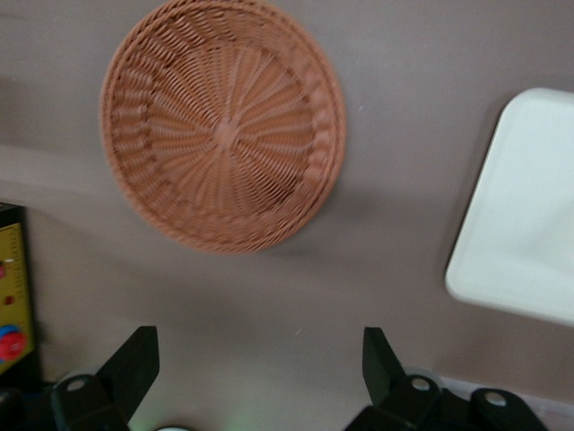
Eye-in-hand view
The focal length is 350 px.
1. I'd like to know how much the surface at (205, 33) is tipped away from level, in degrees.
59°
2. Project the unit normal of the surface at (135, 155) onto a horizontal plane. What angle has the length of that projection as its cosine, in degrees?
35°
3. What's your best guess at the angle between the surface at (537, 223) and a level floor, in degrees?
0°
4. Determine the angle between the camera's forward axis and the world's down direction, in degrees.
18°
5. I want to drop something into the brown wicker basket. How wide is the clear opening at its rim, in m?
0.272 m
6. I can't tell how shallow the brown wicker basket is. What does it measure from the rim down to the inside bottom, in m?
0.047 m
